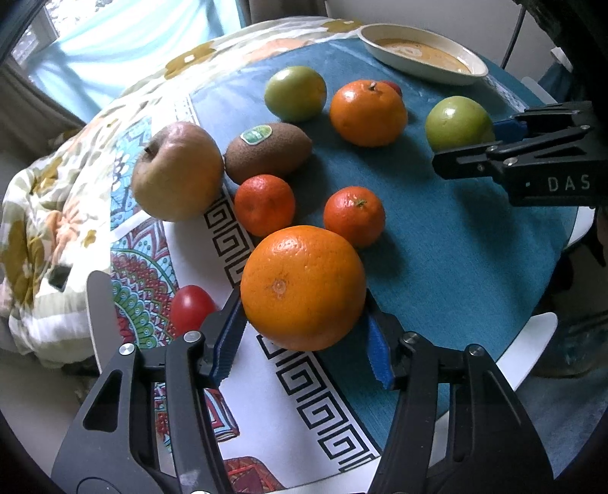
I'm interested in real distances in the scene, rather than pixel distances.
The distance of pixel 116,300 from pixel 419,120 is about 0.313 meters.
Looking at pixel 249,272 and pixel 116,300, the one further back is pixel 116,300.
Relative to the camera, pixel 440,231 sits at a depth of 0.141 meters.
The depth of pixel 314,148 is 0.184 meters.
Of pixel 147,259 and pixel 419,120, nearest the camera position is pixel 147,259.
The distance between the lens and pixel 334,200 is 0.132 meters.
